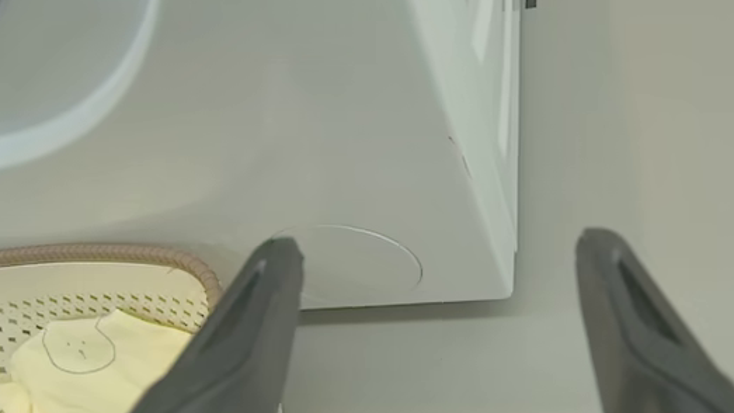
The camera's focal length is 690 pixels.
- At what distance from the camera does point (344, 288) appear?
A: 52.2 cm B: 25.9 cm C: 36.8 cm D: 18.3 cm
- A
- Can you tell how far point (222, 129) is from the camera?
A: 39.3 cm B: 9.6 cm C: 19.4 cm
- A
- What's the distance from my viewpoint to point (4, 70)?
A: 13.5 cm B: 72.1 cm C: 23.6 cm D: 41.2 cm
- D
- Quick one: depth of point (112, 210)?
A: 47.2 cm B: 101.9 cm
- A
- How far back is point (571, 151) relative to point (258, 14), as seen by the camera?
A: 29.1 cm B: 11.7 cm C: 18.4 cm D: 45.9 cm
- A
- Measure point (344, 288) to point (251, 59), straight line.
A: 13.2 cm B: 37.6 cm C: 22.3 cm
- C
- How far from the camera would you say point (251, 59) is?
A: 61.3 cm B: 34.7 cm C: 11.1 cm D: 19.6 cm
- B
